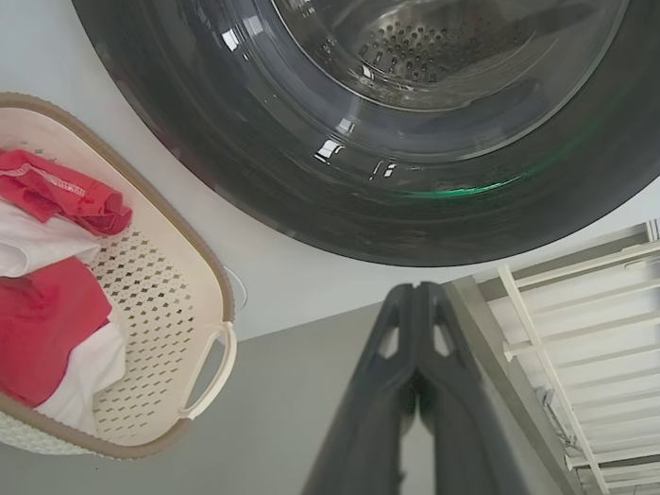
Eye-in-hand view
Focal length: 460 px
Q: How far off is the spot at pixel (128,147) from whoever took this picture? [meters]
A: 0.492m
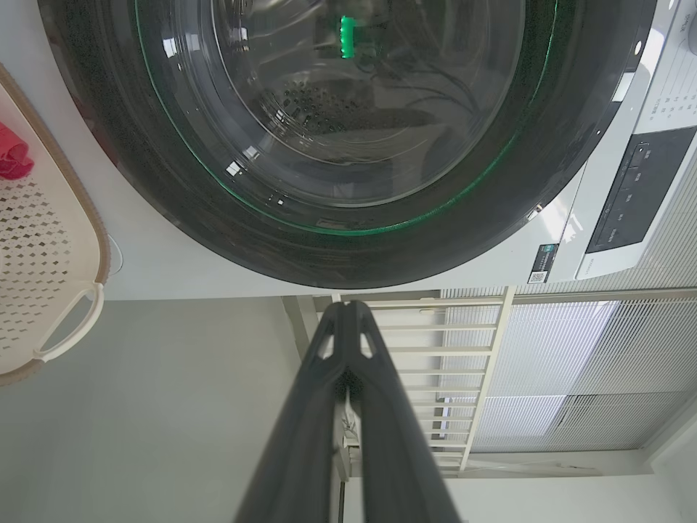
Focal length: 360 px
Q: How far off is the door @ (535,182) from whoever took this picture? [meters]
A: 0.346m
